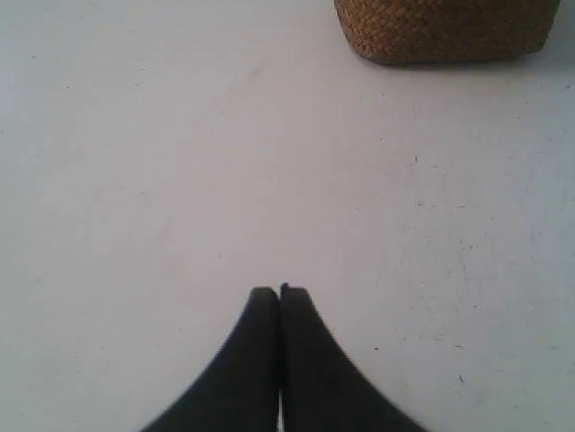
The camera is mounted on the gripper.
distance from camera to the spot at pixel 563,326: 27 cm
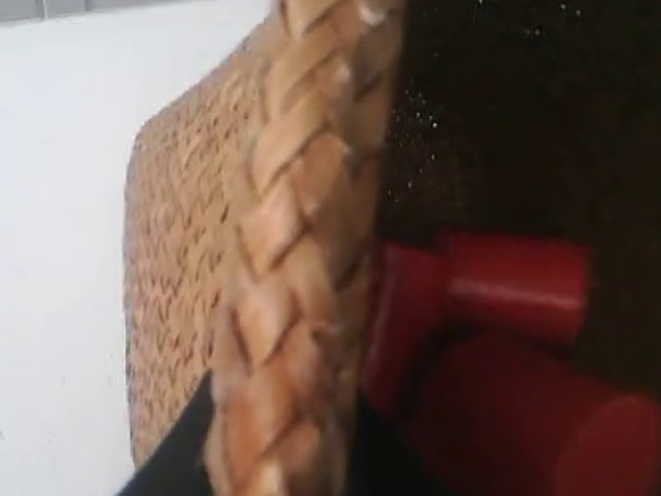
distance from camera to the spot at pixel 56,162: 52 cm
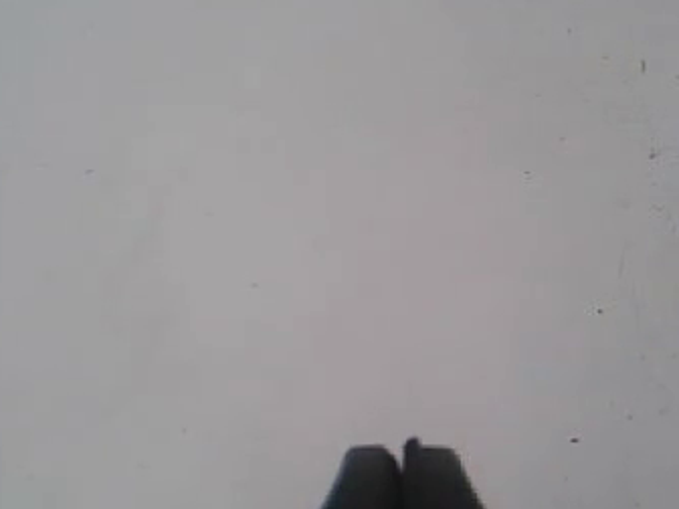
distance from camera to the spot at pixel 21,192: 31 cm
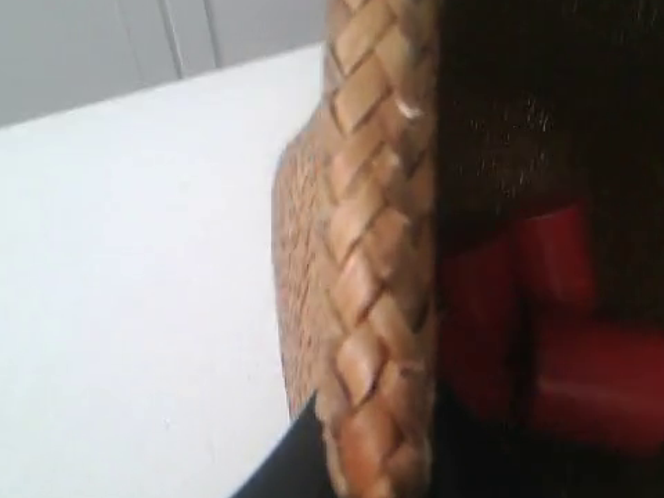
distance from camera to the spot at pixel 227,484: 40 cm
